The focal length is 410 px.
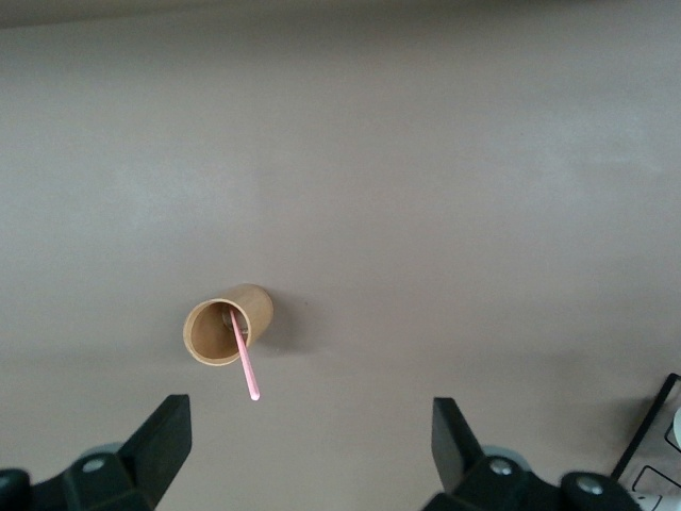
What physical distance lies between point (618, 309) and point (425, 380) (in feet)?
0.962

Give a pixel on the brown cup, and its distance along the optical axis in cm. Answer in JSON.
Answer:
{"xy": [255, 306], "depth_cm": 53.3}

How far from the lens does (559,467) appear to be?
1.978 ft

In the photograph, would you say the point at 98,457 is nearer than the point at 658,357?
Yes

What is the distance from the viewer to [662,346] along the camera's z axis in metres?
0.583

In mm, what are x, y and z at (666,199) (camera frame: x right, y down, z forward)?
(449, -80, 566)

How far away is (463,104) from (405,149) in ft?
0.326

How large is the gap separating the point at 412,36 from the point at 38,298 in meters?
0.663

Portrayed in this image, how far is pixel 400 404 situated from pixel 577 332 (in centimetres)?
27.4

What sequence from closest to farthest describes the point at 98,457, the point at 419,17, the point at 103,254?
the point at 98,457, the point at 419,17, the point at 103,254

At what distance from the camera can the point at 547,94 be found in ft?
1.841

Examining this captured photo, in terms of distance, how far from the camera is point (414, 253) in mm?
586

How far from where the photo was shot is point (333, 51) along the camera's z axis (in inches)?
22.31

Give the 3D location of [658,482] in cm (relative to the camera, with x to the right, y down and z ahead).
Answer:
(44.8, 32.1, 58.2)

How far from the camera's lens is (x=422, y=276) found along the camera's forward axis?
58.8 cm

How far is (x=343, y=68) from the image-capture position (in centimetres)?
56.8

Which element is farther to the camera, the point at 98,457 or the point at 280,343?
the point at 280,343

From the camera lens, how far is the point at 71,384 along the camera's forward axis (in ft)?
2.037
